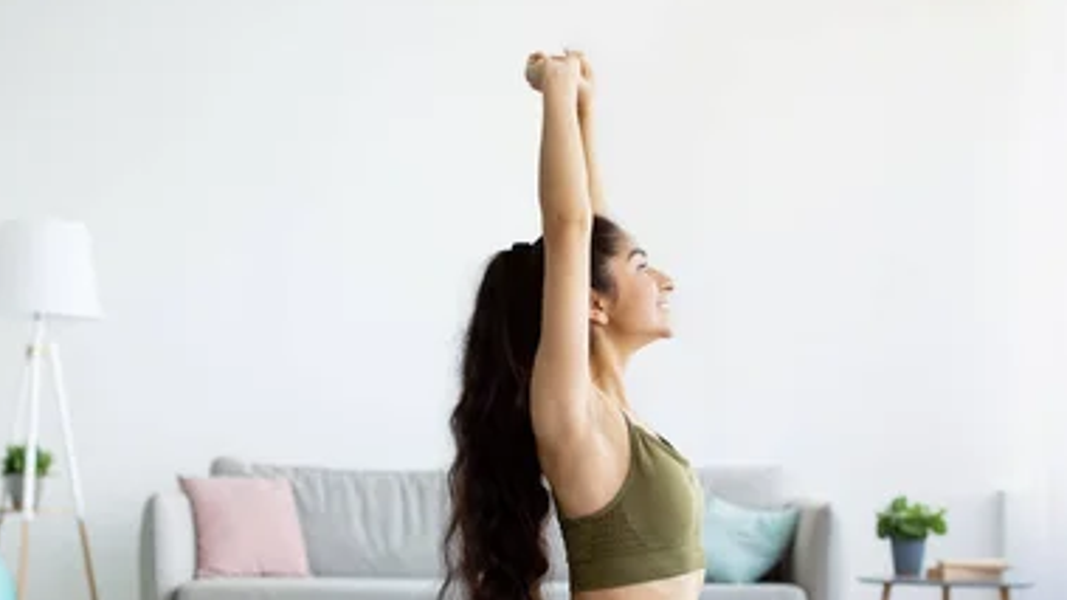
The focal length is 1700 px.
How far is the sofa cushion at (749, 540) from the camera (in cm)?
536.3
